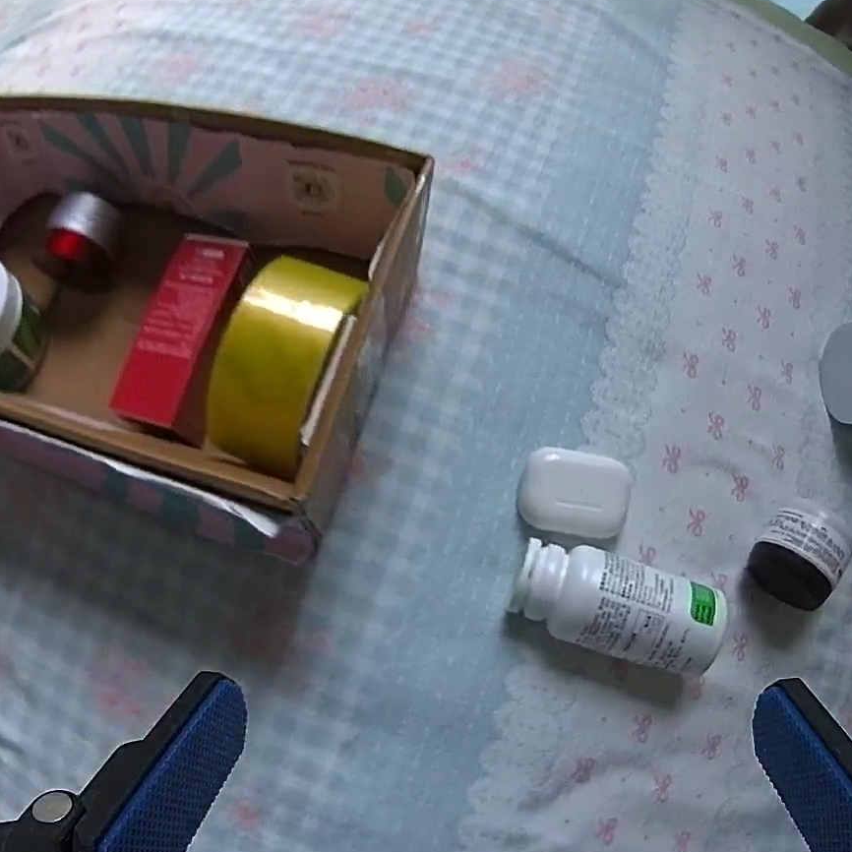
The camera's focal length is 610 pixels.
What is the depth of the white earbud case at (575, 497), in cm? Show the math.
Actual size ~ 5.6 cm
Edges: (517, 487), (628, 506)
Apparent size = sqrt((628 - 517)**2 + (506 - 487)**2) = 113 px
Distance from the camera = focal length * actual size / apparent size = 610 * 5.6 / 113 = 30.2 cm
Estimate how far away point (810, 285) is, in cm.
36.4
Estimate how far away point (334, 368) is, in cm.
21.6
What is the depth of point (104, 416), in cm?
26.9
